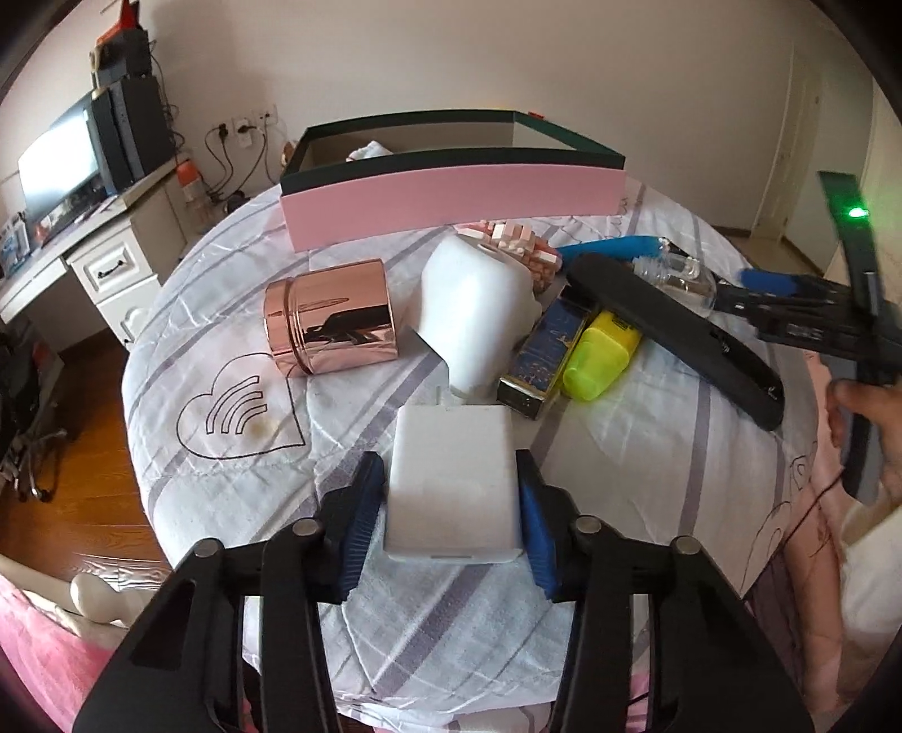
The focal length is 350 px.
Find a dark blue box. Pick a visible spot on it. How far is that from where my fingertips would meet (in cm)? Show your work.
Where the fingertips would meet: at (442, 461), depth ≈ 13.1 cm
Dark blue box: at (541, 361), depth ≈ 13.8 cm
Ahead = object depth - fingertip depth = 13.8 - 13.1 = 0.7 cm
Right of the fingertips ≈ 4.0 cm
Down from the fingertips ≈ -3.9 cm
Distance = sqrt(ahead^2 + right^2 + down^2) = sqrt(0.7^2 + 4.0^2 + (-3.9)^2) = 5.6 cm
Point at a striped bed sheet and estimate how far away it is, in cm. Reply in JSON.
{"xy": [226, 497], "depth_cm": 11.0}
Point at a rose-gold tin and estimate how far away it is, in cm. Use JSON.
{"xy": [333, 323], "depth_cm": 12.8}
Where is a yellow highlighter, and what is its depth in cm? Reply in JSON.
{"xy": [603, 361], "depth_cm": 13.9}
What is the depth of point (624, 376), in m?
0.145
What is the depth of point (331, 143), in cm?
34.6
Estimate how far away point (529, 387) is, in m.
0.130
